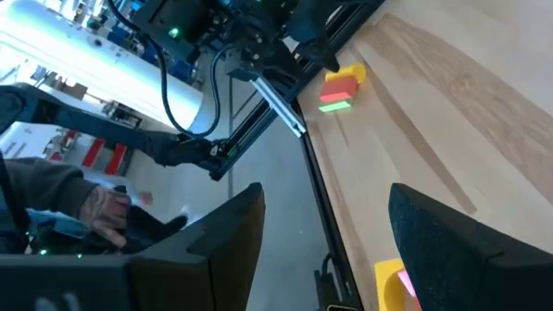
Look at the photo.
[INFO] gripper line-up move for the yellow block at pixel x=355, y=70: Right: 70 mm, then up: 6 mm.
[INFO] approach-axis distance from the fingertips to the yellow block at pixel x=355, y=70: 358 mm.
